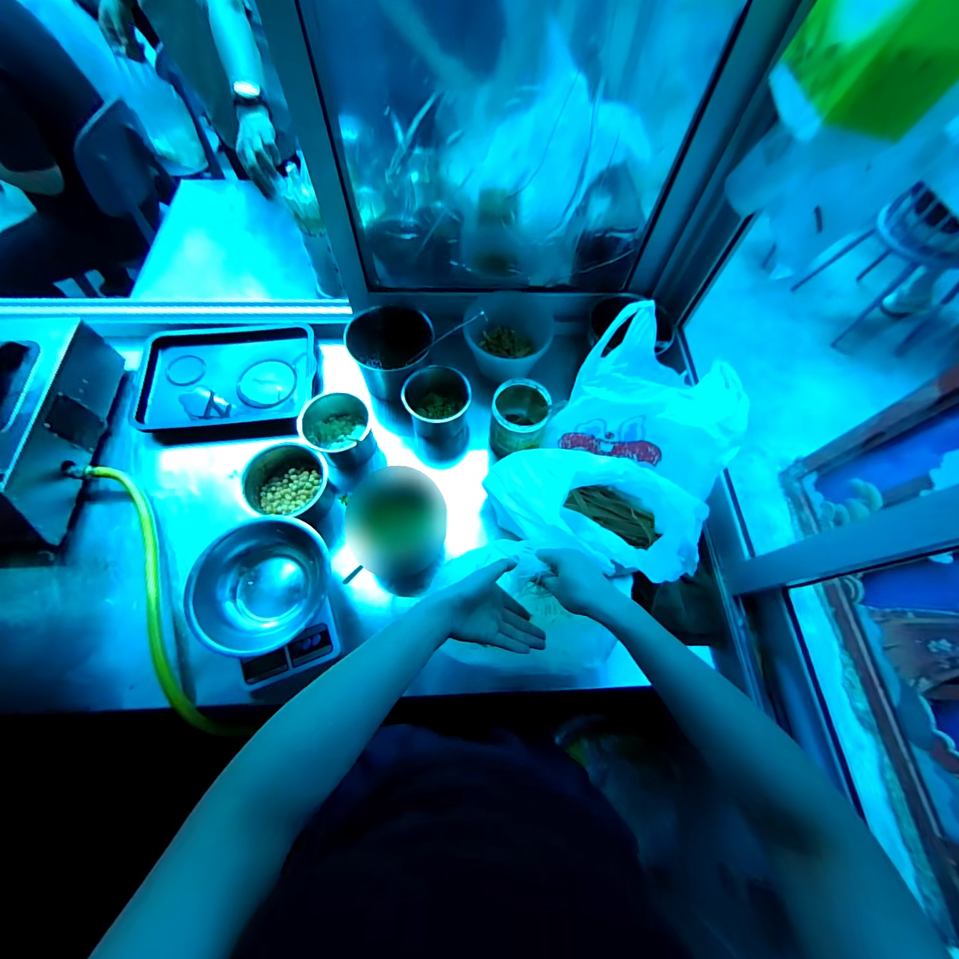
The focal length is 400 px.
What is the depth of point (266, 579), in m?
0.547
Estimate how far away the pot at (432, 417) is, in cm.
78.5
